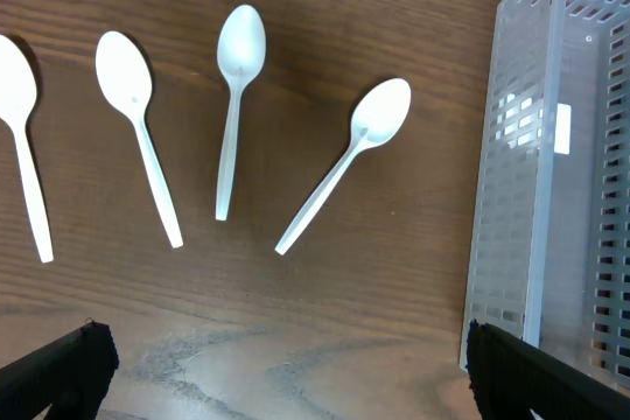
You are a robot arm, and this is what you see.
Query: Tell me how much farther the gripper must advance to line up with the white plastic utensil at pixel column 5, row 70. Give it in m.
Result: 0.225 m
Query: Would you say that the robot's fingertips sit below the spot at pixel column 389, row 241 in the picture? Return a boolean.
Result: True
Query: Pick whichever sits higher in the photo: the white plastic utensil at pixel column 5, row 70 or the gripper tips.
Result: The white plastic utensil at pixel column 5, row 70
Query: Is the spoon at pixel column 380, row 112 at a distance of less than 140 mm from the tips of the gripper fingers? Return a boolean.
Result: False
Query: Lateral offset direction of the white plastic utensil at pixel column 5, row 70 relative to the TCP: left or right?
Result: Left
